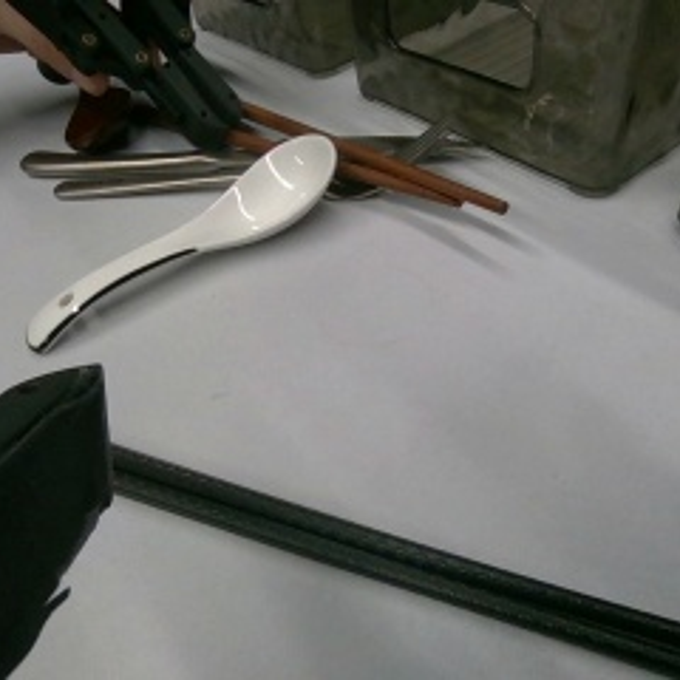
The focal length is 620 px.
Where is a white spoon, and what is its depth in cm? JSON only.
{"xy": [276, 191], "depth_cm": 23.8}
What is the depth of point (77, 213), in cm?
28.1
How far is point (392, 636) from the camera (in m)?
0.136
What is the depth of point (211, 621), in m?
0.145
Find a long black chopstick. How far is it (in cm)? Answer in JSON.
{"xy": [678, 650], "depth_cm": 12.4}
